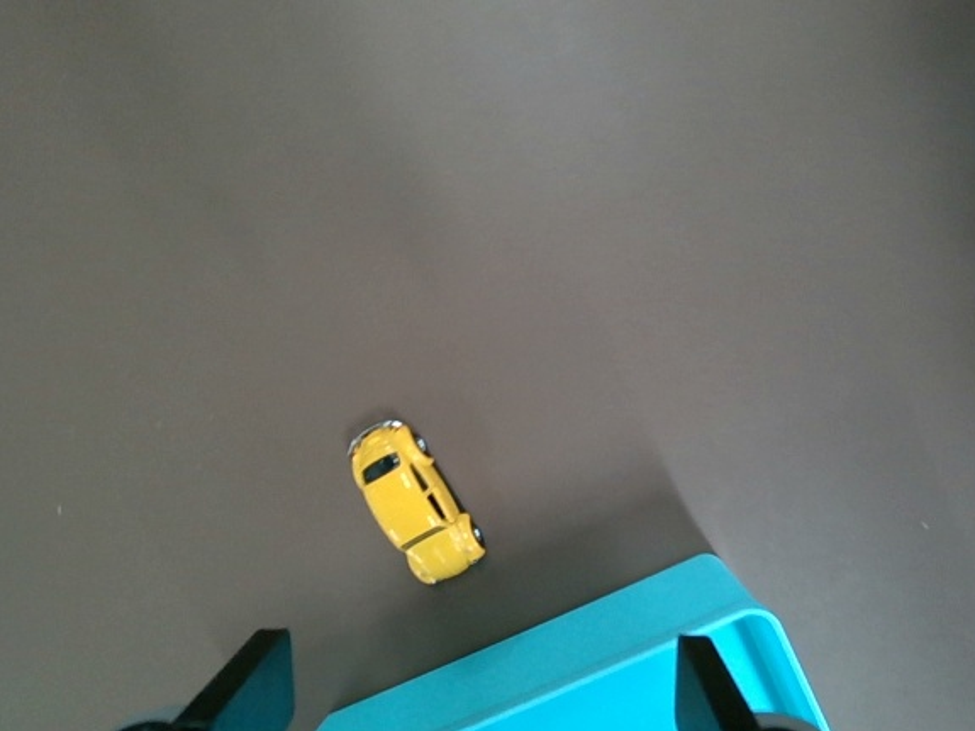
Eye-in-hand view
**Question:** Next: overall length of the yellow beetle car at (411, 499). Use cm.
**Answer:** It comes to about 10.7 cm.

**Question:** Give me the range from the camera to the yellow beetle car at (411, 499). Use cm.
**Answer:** Estimated at 39.3 cm.

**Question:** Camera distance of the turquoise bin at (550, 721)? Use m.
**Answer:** 0.456 m.

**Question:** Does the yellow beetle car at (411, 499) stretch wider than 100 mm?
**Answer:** no

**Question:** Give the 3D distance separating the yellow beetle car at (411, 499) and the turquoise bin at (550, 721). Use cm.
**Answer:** approx 19.5 cm

